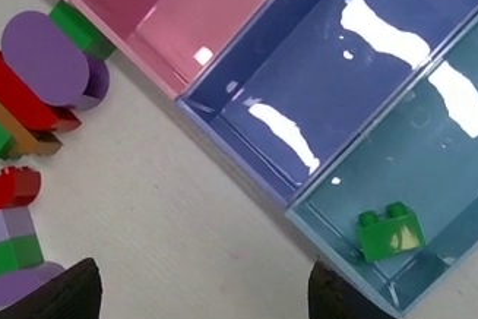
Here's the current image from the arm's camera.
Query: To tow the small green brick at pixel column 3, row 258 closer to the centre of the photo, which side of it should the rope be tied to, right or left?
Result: right
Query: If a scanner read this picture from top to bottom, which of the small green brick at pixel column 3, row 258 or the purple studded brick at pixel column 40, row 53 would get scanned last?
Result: the small green brick
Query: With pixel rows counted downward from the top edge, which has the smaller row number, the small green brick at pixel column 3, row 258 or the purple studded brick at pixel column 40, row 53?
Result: the purple studded brick
